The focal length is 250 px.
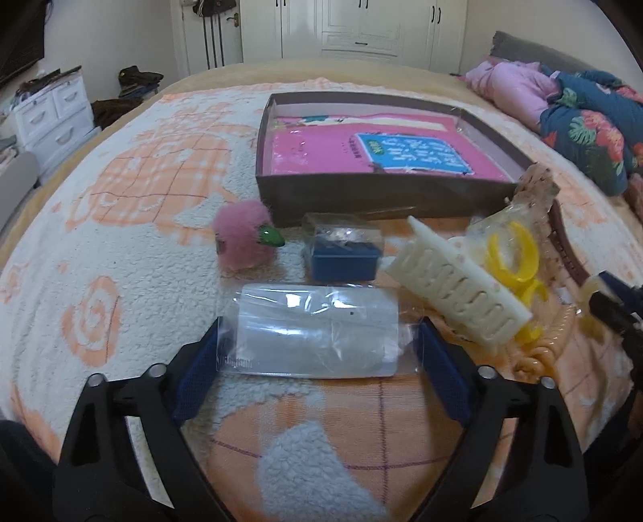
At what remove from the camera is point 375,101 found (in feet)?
0.972

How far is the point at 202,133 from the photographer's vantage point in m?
0.267

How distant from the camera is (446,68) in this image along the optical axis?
6.255 ft

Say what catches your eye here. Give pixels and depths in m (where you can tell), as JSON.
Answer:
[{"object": "blue box", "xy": [346, 261], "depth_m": 0.102}, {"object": "white comb clip", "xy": [458, 281], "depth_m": 0.087}, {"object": "bed", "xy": [121, 249], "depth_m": 0.138}, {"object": "clear plastic packet", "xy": [318, 331]}]

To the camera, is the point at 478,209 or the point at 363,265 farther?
the point at 478,209

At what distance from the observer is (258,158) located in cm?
15.3

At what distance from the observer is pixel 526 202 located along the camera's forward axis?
4.89 inches

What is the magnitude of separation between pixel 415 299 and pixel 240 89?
569 millimetres

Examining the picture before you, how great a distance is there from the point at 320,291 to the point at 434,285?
0.047 m

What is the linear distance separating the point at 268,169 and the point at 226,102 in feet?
1.055

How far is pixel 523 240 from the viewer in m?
0.103

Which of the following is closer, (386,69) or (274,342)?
(274,342)

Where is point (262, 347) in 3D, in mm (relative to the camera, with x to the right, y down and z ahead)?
(-24, 38, 95)

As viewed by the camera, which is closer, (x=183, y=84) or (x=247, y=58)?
(x=183, y=84)

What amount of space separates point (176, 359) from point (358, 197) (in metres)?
0.131

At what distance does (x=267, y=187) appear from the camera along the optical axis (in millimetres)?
137

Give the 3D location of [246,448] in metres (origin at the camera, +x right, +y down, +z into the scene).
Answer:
(-0.030, 0.077, 0.073)

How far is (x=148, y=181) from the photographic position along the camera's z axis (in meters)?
0.198
